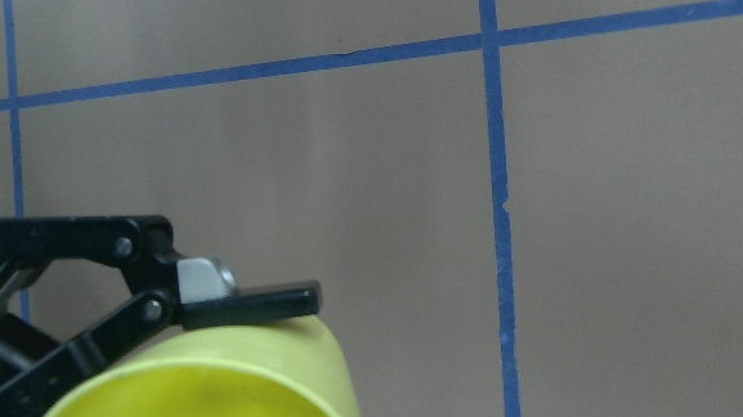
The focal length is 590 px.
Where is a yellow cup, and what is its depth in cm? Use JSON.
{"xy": [225, 399], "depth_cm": 19.4}
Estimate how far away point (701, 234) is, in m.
0.33
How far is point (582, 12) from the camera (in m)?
0.35
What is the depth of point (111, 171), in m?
0.47
